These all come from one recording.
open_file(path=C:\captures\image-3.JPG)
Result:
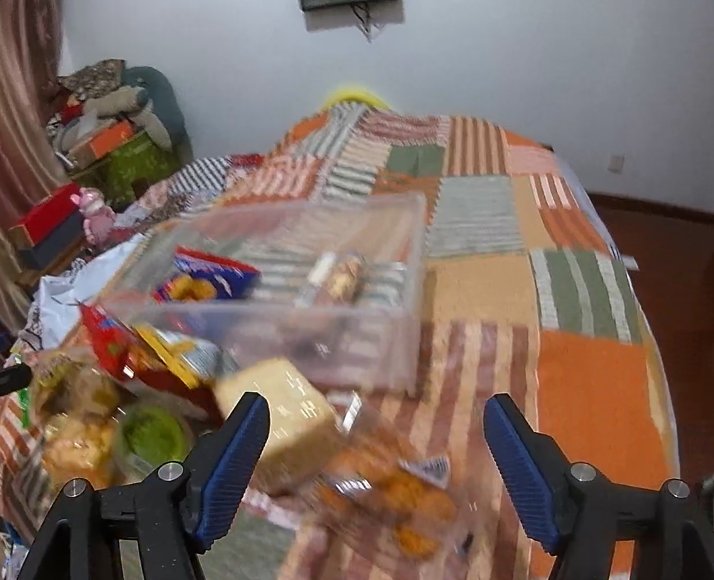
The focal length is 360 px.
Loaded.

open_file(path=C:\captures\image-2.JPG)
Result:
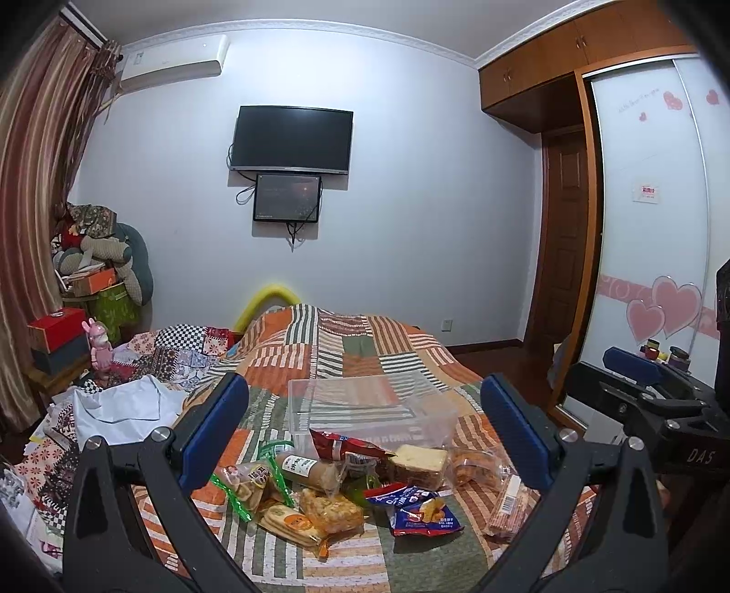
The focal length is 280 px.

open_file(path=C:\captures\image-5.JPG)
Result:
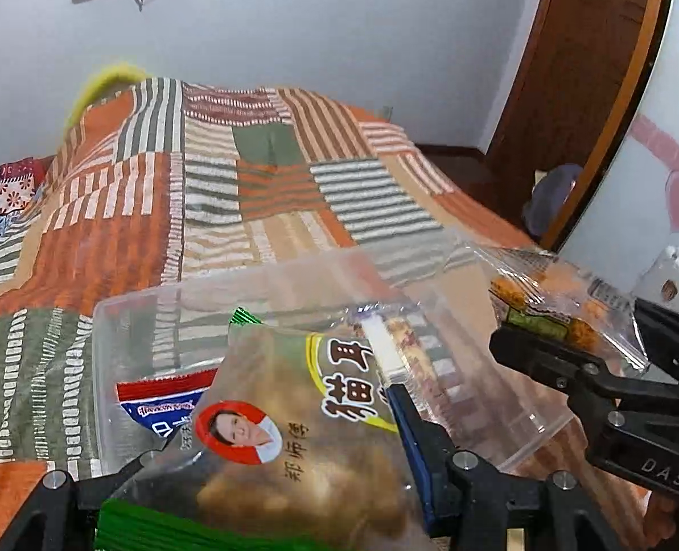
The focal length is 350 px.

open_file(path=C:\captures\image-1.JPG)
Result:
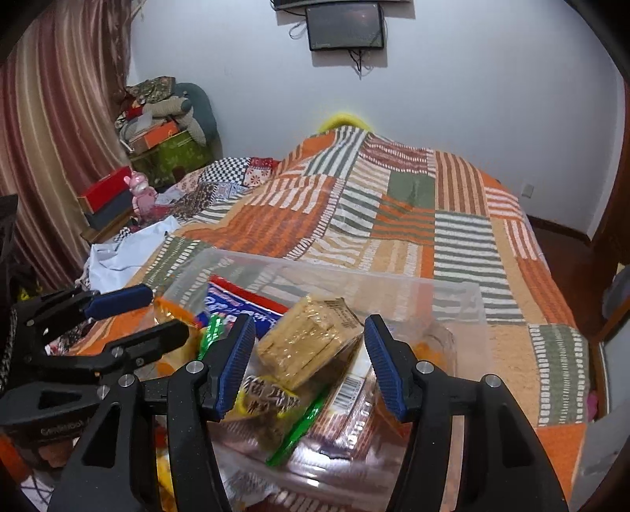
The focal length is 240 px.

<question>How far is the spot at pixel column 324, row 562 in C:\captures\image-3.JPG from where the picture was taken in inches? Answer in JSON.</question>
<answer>{"estimate_in": 5.6}</answer>
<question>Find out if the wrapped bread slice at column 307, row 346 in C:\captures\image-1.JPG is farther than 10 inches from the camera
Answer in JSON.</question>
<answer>{"estimate": false}</answer>
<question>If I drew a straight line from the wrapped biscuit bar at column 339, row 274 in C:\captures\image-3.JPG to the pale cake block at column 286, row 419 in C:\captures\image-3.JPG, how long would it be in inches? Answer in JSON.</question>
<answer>{"estimate_in": 6.0}</answer>
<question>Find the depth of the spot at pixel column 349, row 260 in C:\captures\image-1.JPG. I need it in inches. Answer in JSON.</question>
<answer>{"estimate_in": 14.2}</answer>
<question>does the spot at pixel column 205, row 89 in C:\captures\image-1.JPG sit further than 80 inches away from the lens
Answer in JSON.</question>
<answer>{"estimate": false}</answer>
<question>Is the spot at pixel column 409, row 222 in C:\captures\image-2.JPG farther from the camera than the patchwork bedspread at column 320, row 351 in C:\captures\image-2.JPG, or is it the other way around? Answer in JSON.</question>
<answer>{"estimate": "spot at pixel column 409, row 222 in C:\\captures\\image-2.JPG"}</answer>
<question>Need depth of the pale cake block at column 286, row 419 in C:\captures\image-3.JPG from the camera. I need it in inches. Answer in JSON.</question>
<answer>{"estimate_in": 7.3}</answer>
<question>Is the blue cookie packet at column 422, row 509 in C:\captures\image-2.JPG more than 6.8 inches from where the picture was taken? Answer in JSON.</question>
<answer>{"estimate": true}</answer>
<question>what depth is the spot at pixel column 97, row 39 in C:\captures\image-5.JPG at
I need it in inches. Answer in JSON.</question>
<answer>{"estimate_in": 32.3}</answer>
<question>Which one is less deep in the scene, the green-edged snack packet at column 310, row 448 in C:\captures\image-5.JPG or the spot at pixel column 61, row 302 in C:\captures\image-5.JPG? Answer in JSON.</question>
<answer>{"estimate": "green-edged snack packet at column 310, row 448 in C:\\captures\\image-5.JPG"}</answer>
